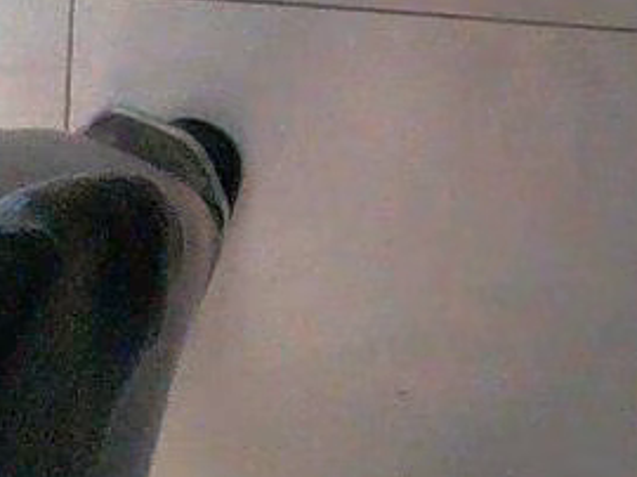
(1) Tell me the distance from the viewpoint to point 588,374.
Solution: Around 66.0 centimetres
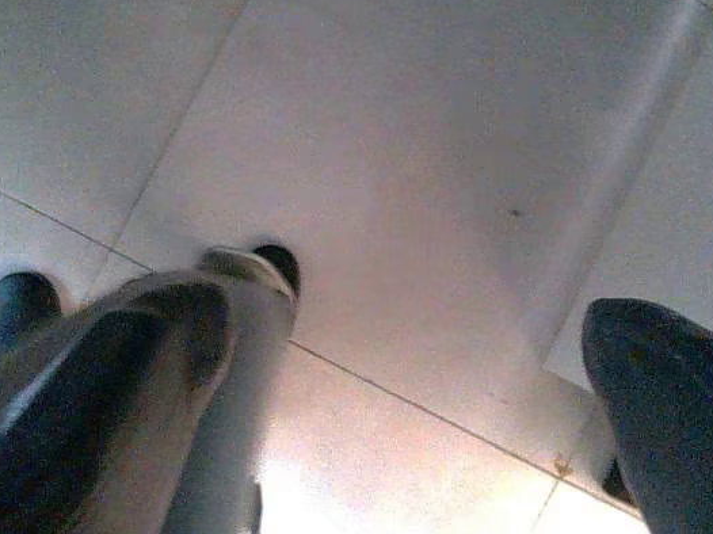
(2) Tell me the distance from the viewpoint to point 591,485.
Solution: Around 65.9 centimetres
